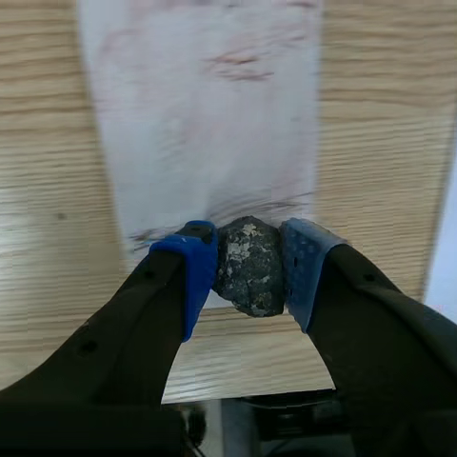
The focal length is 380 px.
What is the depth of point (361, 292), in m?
0.090
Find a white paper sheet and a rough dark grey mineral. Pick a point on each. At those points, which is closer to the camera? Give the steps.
White paper sheet: at (205, 83), depth ≈ 9.9 cm
Rough dark grey mineral: at (249, 271), depth ≈ 12.4 cm
Depths: 9.9 < 12.4
Closer to the camera: white paper sheet
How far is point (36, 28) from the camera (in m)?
0.098
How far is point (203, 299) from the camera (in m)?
0.131
